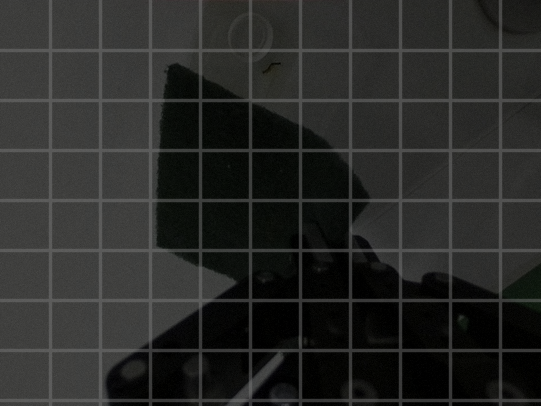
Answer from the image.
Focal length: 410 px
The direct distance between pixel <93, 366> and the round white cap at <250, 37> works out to 38.5 cm.
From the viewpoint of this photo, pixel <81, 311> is 39.6 cm away.
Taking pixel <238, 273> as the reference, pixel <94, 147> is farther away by 10.0 cm.
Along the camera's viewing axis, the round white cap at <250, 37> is 30.3 cm out.
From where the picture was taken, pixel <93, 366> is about 45.4 cm away.
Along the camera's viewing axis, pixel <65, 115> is 28.1 cm out.
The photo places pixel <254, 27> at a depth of 30.0 cm.
